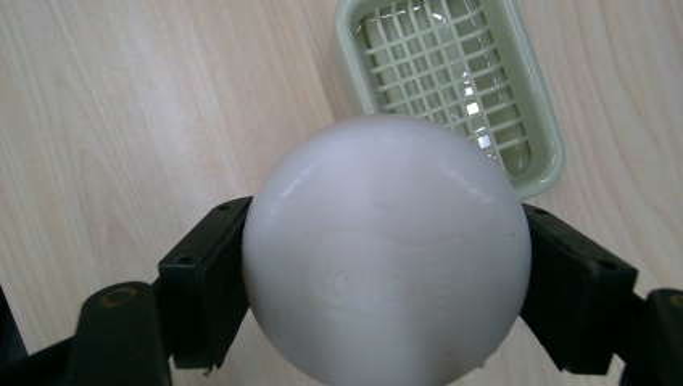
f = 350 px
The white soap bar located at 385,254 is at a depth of 67 millimetres.
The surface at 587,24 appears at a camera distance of 195 millimetres.
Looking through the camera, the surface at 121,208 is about 195 millimetres away.
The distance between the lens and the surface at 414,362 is 70 millimetres.
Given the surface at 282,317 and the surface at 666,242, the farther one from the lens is the surface at 666,242.
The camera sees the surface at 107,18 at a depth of 191 millimetres.
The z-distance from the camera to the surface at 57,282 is 195 millimetres.
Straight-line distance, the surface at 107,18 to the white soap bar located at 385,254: 214 millimetres.
